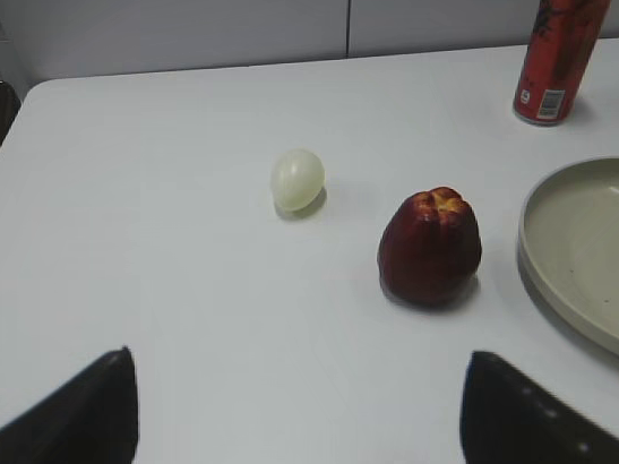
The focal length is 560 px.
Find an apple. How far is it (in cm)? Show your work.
Pixel: (429, 250)
Opposite edges: (398, 297), (463, 200)
Apparent span = √((463 - 398)² + (297 - 200)²) = 117 px
Real span ≈ 8.6 cm
Distance = focal length · real span / apparent span = 560 · 8.6 / 117 = 41.2 cm
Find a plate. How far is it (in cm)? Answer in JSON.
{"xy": [583, 224], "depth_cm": 47.2}
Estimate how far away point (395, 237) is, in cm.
40.3
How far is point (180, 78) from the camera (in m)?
0.688
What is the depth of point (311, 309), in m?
0.433
